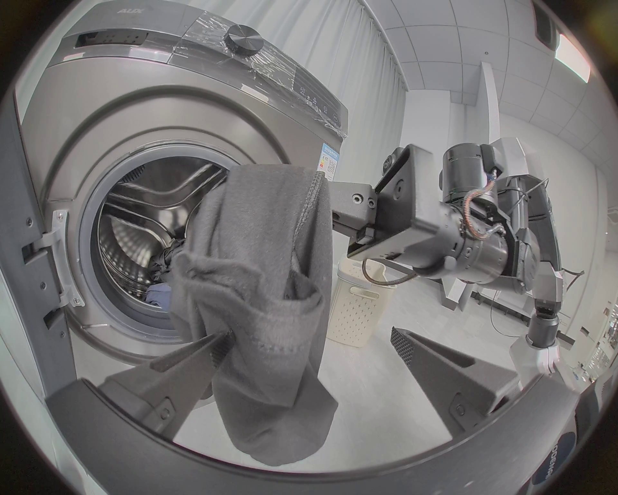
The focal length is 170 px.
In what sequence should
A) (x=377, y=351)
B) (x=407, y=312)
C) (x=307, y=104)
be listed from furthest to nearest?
1. (x=407, y=312)
2. (x=377, y=351)
3. (x=307, y=104)

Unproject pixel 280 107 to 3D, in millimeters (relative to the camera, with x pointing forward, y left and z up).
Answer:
(221, 45, 225)

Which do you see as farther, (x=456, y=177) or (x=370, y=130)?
(x=370, y=130)

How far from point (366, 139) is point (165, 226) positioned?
1737mm

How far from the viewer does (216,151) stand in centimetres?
19.2

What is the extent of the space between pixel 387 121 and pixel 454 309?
87.42 inches

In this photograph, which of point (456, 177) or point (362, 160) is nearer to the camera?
point (456, 177)

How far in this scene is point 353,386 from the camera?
49.3cm

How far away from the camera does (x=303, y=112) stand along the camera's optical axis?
0.833 feet

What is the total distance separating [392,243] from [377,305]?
631mm

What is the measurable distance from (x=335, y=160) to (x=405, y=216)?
350 mm

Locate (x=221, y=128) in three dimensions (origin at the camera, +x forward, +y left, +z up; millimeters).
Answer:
(186, 120, 165)

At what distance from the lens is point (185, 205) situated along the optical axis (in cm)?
39.4

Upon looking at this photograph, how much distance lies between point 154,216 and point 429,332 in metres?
1.480

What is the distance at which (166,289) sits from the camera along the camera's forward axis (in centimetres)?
28.4

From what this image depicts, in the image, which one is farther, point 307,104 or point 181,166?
point 181,166

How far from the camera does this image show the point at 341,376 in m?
0.536

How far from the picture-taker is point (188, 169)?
377mm

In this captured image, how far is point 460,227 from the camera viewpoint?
9.3 cm

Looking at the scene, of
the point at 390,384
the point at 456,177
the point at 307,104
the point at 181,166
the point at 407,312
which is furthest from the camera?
the point at 407,312

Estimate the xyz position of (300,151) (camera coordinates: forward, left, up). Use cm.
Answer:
(28.7, 1.4, 17.8)

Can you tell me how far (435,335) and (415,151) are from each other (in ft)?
4.208

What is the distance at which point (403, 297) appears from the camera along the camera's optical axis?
1354mm
